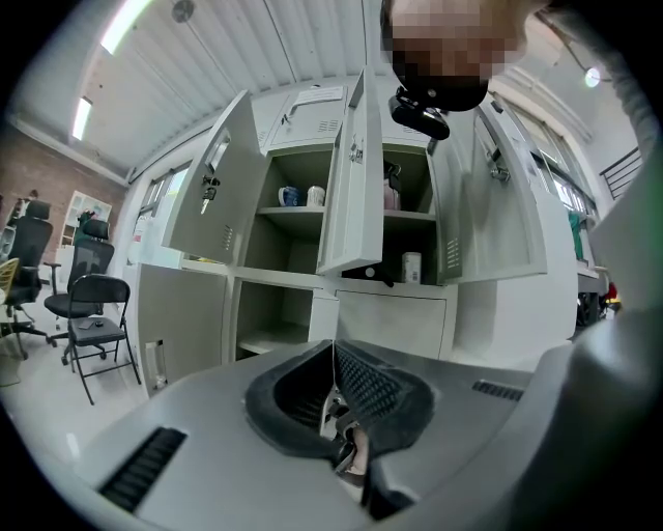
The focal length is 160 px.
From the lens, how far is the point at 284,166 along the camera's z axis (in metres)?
0.525

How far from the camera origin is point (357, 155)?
16.2cm

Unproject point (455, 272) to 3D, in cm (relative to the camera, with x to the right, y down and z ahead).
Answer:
(23.8, 1.4, 25.9)

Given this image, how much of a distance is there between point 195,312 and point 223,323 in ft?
0.369

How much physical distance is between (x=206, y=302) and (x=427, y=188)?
751 millimetres

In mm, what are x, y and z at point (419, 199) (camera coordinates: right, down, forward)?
(352, -267, 565)

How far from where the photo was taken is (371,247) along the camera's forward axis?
0.406 ft

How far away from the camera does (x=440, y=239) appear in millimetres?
329

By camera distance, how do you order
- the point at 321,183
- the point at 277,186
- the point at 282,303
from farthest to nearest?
the point at 282,303
the point at 321,183
the point at 277,186

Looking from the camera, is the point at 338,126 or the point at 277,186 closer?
the point at 338,126

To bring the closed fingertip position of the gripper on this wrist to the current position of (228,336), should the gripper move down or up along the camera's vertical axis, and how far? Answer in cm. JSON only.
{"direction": "down", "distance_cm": 15.0}

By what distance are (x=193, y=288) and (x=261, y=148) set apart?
0.510 meters

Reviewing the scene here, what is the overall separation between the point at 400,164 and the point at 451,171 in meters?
0.234

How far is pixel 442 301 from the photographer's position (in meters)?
0.306

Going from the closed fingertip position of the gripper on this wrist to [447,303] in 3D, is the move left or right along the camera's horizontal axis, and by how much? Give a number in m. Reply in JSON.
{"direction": "right", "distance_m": 0.251}

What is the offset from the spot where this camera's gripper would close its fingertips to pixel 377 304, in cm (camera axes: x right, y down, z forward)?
(9.0, 3.3, 21.8)

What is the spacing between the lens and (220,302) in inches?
14.57

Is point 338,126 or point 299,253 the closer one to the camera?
point 338,126

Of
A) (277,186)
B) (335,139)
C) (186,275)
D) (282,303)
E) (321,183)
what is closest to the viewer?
(186,275)

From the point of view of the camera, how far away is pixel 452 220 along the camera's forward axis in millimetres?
278

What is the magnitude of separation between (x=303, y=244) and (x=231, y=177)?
50.8 cm

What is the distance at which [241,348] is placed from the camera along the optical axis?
42.2 cm

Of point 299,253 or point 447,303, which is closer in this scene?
point 447,303

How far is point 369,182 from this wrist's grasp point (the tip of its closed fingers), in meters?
0.134

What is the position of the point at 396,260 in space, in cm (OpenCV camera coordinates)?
(29.0, -1.9, 68.5)

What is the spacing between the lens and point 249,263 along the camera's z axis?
1.474 ft

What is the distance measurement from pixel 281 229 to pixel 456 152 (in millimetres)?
634
